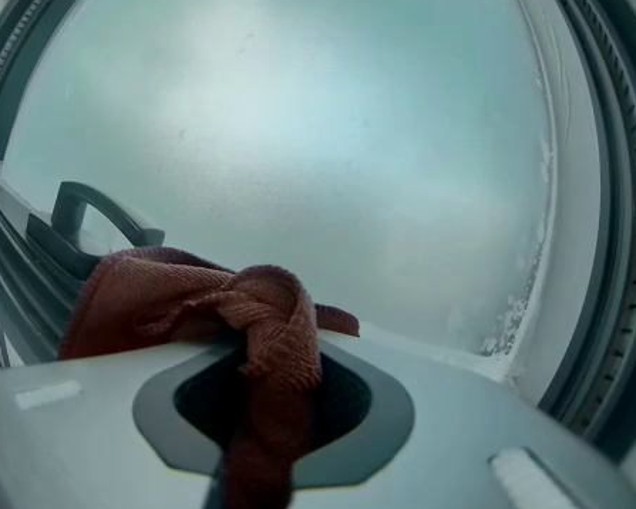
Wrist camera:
I'd like the distance from the camera to the cloth @ (252, 322). In meters, please. Estimated at 0.078 m.
I'd like the distance from the camera to the handle @ (88, 212). In meters, please. Estimated at 0.113 m.
I'd like the distance from the camera to pixel (191, 46). In meters, please. Estimated at 0.113 m.
I'd like the distance from the camera to pixel (451, 266). In meters, please. Estimated at 0.139 m.
I'd like the distance from the camera to pixel (367, 67). In meters, please. Estimated at 0.122 m.
I'd like the distance from the camera to pixel (343, 157). In meters, please. Estimated at 0.129 m.
distance the handle @ (88, 212) and the cloth @ (252, 322)
In meters, please. Best guess: 0.171 m.
